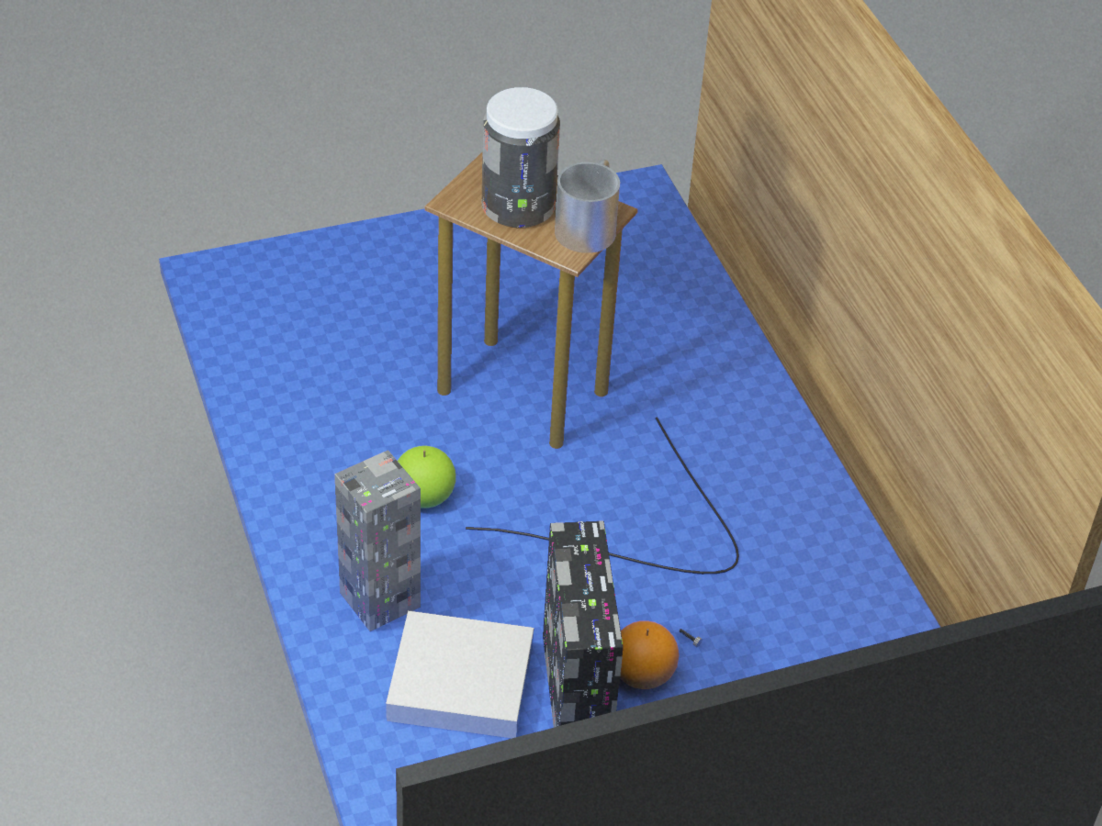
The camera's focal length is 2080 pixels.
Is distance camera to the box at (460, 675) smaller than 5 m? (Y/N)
Y
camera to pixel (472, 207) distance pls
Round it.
About 2.5 m
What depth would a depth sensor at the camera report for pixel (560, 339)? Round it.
About 2.5 m
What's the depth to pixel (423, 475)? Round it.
About 2.5 m
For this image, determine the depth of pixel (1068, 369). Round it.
About 2.2 m
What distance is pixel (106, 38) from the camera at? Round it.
About 4.5 m
